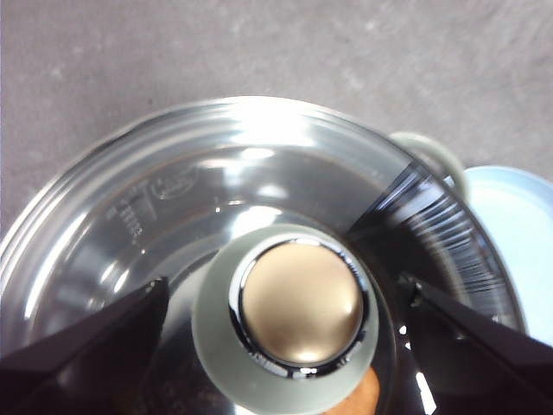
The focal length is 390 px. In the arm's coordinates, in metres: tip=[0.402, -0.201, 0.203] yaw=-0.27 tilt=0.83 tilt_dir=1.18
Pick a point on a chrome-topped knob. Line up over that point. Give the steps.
Chrome-topped knob: at (298, 303)
Spot straight below the gripper: (282, 287)
Gap right in the image ~ 0.005 m
Gap up in the image ~ -0.006 m
Image right, in the arm's axes = (cos(yaw), sin(yaw)) = (cos(-0.27), sin(-0.27)) = (0.964, -0.267)
Image up, in the arm's axes = (-sin(yaw), cos(yaw)) = (0.267, 0.964)
Move = gap right * image right + gap up * image up = 0.005 * (0.964, -0.267) + (-0.006) * (0.267, 0.964) = (0.003, -0.007) m
New position = tip + move = (0.402, -0.201) + (0.003, -0.007) = (0.405, -0.208) m
Distance to move = sqrt(0.003**2 + (-0.007)**2) = 0.008 m
Lined up already (within 0.02 m)? 0.008 < 0.02, so yes
